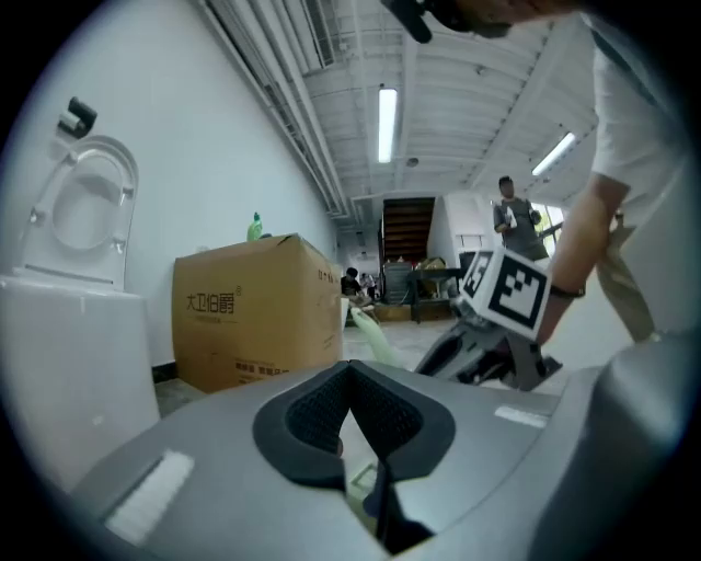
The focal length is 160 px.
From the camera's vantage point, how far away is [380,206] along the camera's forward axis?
12.349 feet

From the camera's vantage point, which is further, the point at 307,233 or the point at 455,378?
the point at 307,233

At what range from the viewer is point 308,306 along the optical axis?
0.55 m

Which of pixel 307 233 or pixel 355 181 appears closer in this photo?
pixel 307 233

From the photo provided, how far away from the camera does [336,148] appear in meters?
2.32

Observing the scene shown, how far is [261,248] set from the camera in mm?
532

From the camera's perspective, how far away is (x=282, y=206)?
181.6cm

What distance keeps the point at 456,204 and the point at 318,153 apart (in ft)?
11.02

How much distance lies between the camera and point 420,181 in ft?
10.19

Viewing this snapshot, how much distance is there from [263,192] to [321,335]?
5.165 feet

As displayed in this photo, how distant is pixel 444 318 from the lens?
2592 mm

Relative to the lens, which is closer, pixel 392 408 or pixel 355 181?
pixel 392 408

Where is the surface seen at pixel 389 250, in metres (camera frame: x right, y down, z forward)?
(1.138, -0.862, 4.782)

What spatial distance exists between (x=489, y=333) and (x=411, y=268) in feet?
10.37

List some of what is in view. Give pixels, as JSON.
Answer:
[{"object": "handle", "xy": [378, 343]}]

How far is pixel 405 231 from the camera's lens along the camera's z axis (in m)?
4.25

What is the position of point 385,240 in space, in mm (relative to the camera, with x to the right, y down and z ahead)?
(957, -1095, 4522)

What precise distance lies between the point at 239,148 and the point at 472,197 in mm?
4501
